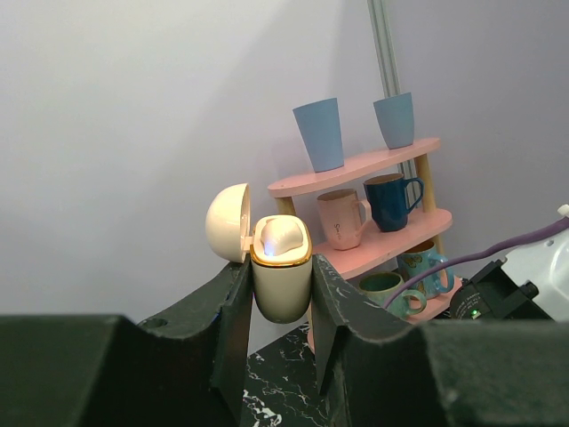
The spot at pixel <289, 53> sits 78 cm from the camera.
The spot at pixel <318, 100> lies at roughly 83 cm from the camera.
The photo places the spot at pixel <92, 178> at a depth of 59 cm.
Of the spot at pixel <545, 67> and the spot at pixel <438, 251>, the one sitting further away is the spot at pixel <438, 251>.
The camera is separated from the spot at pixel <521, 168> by 73 cm.
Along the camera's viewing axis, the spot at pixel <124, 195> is 62 cm out.
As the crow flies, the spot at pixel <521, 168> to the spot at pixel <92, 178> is 85 cm.
